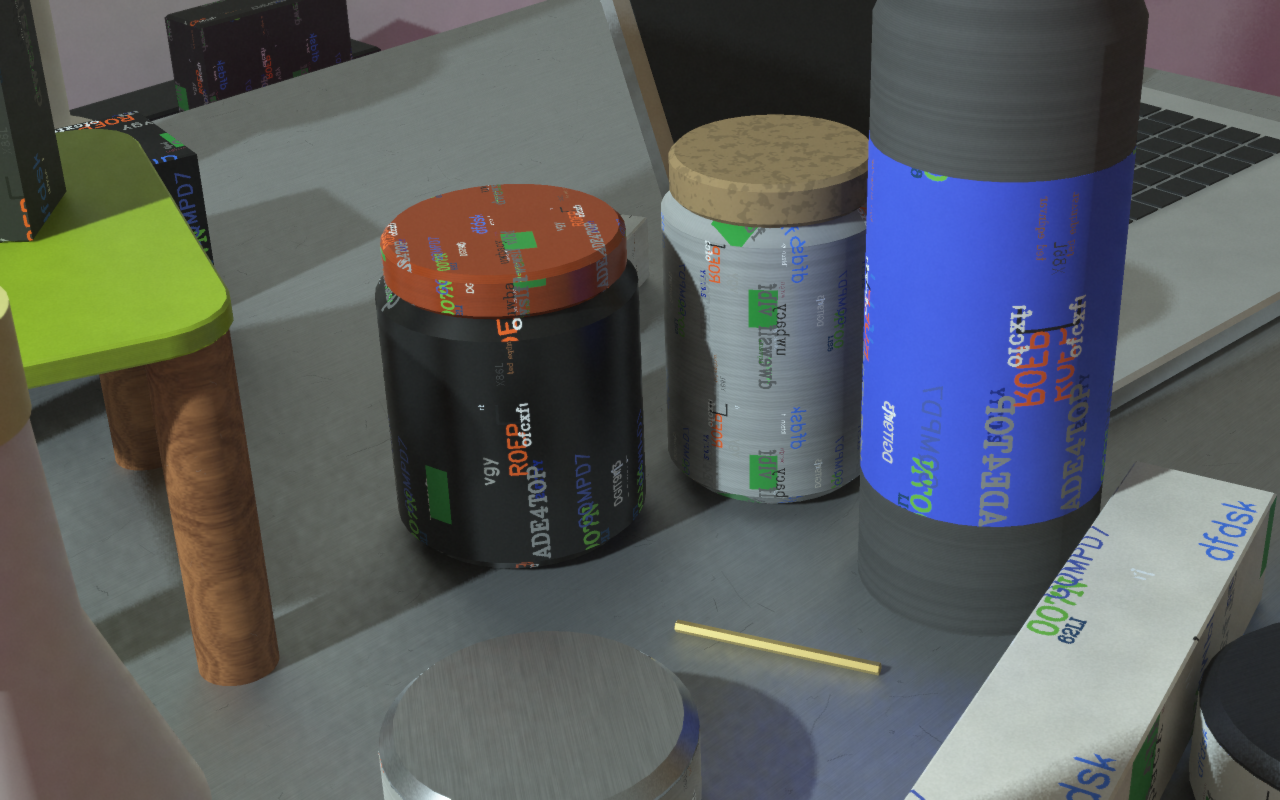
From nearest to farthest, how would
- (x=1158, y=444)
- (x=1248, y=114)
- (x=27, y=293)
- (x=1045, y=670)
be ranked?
(x=1045, y=670), (x=27, y=293), (x=1158, y=444), (x=1248, y=114)

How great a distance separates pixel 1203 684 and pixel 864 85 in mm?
450

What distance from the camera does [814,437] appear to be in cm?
62.9

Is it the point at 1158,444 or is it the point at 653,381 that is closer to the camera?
the point at 1158,444

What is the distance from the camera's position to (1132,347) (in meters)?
0.716

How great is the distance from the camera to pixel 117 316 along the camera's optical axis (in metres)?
0.510

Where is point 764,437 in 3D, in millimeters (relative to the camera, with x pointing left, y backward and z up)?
(-42, -628, -13)

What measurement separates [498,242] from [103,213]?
0.404 feet

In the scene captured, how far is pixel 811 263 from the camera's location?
1.963ft

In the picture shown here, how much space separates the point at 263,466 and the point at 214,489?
151 mm

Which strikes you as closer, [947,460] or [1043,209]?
[1043,209]

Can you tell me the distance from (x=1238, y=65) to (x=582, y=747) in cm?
288.2

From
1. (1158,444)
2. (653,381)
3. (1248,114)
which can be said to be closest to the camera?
(1158,444)

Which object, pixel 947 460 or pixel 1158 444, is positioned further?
pixel 1158 444

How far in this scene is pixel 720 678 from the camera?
55.9 cm

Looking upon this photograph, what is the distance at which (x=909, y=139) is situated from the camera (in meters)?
0.512

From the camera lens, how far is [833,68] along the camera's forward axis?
0.872 m

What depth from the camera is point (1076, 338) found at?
20.86 inches

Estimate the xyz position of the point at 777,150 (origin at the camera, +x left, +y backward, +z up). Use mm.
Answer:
(-46, -616, 83)

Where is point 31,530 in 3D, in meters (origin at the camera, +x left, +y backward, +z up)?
(0.088, -0.267, -0.019)

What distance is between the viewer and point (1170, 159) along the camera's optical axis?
2.909ft

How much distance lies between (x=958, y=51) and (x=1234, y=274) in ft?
1.077

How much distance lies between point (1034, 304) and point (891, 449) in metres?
0.068
